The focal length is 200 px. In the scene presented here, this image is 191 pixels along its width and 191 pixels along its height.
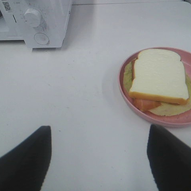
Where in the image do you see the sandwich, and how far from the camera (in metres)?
(159, 77), 0.391 metres

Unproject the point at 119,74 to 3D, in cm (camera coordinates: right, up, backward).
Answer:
(5.2, 4.5, -42.6)

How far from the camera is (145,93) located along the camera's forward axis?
1.221ft

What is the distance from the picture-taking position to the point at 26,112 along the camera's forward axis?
0.42m

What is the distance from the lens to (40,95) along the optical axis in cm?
44.6

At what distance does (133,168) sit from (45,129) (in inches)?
10.51

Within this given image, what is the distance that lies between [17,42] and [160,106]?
0.43 m

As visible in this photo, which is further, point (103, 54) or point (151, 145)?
point (103, 54)

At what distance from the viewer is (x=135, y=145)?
0.36 meters

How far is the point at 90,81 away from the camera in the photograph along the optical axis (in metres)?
0.46

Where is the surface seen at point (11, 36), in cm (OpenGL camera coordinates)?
(-21.2, 15.0, -50.8)

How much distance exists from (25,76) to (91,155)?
10.03 inches

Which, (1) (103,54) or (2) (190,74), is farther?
(1) (103,54)

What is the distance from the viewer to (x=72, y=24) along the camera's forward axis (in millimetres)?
610

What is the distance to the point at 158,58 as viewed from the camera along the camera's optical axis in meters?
0.42

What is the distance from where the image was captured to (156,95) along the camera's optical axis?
370 mm

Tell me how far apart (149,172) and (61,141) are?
163 mm
